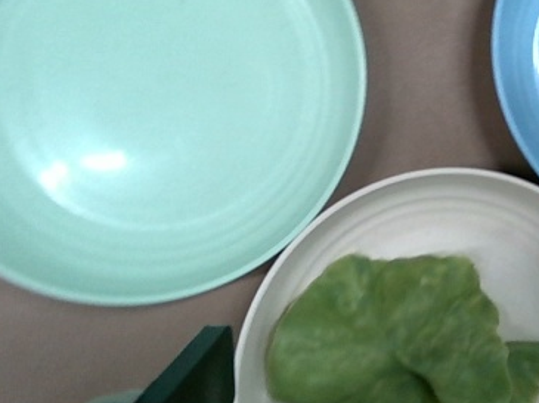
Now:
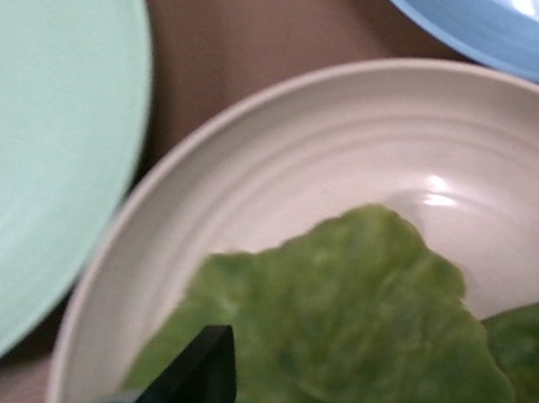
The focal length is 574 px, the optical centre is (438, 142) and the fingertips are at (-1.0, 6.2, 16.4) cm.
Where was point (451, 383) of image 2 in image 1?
[480, 376]
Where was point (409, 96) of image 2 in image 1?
[502, 195]
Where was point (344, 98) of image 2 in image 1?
[464, 184]
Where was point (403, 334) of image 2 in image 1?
[458, 339]
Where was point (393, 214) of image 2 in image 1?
[472, 265]
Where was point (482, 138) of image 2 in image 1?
[534, 231]
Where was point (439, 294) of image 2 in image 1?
[483, 320]
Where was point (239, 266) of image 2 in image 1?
[365, 266]
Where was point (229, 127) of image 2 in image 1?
[389, 185]
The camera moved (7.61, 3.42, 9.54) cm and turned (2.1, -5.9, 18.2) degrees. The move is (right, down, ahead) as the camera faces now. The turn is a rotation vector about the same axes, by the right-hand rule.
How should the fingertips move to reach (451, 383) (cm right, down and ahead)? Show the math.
Match in image 1: (480, 376)
Lens distortion: small
With the camera's turn undone = (480, 376) rotated by (-2.1, 5.9, -18.2) degrees = (618, 370)
Disparity in x = 618 - 451 = 167 px
Pixels from centre = 618 - 438 = 180 px
Depth = (focal length * move right - pixels from centre * move ahead) / disparity = (574 * 7.61 - 180 * 9.54) / 167 = (4368.14 - 1717.2) / 167 = 2650.94 / 167 = 15.9 cm
Right of the camera = (x - centre x) * depth / focal length = (451 - 438) * 15.9 / 574 = 0.4 cm
Down from the camera = (y - centre y) * depth / focal length = (383 - 142) * 15.9 / 574 = 6.7 cm
From the fingertips = (right, down, depth) - fingertips = (0.4, 6.7, 15.9) - (-1.0, 6.2, 16.4) = (1.4, 0.5, -0.5) cm
Is that point where the fingertips would close? yes
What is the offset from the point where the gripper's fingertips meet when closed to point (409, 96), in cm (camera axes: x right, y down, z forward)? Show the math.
Match in image 1: (502, 195)
Lens distortion: small
With the camera's turn undone = (502, 195) rotated by (-2.1, 5.9, -18.2) degrees = (579, 184)
Disparity in x = 579 - 409 = 170 px
Pixels from centre = 579 - 438 = 141 px
Depth = (focal length * move right - pixels from centre * move ahead) / disparity = (574 * 7.61 - 141 * 9.54) / 170 = (4368.14 - 1345.14) / 170 = 3023 / 170 = 17.8 cm
Right of the camera = (x - centre x) * depth / focal length = (409 - 438) * 17.8 / 574 = -0.9 cm
Down from the camera = (y - centre y) * depth / focal length = (96 - 142) * 17.8 / 574 = -1.4 cm
From the fingertips = (right, down, depth) - fingertips = (-0.9, -1.4, 17.8) - (-1.0, 6.2, 16.4) = (0.1, -7.6, 1.4) cm
Is that point where the fingertips would close? no
